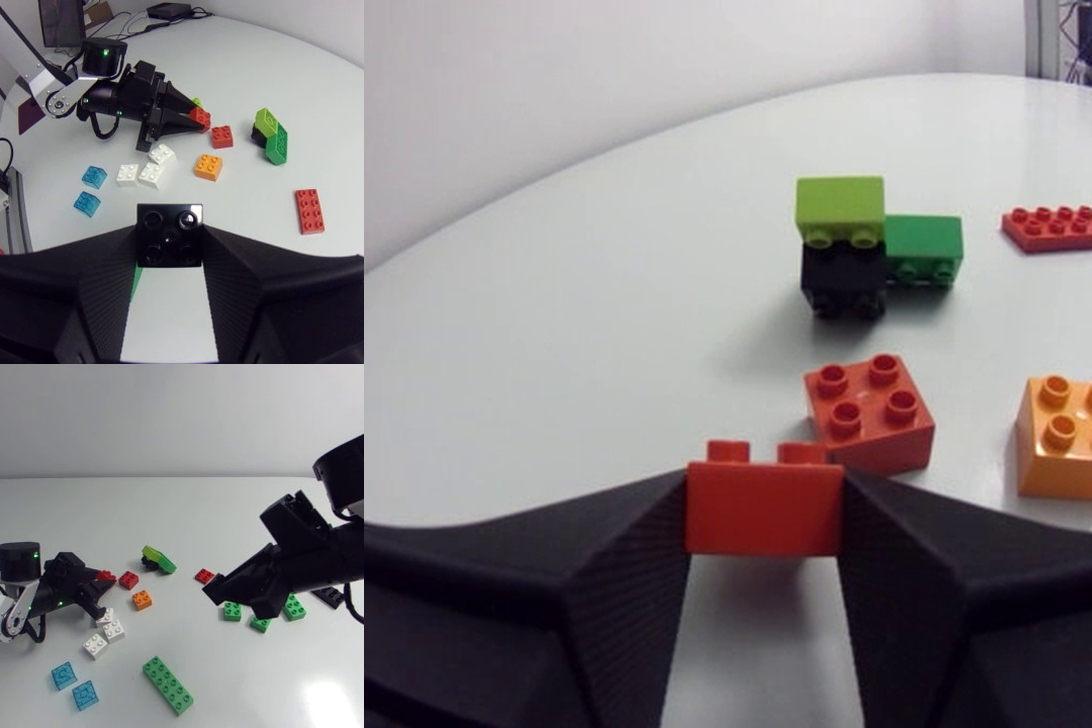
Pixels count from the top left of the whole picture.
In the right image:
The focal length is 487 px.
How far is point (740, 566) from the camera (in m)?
0.121
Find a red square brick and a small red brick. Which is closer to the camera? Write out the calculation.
Red square brick: at (870, 412), depth ≈ 13.2 cm
Small red brick: at (765, 499), depth ≈ 9.4 cm
Comparison: 9.4 < 13.2
Closer: small red brick
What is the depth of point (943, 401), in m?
0.156
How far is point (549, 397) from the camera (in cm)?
18.7
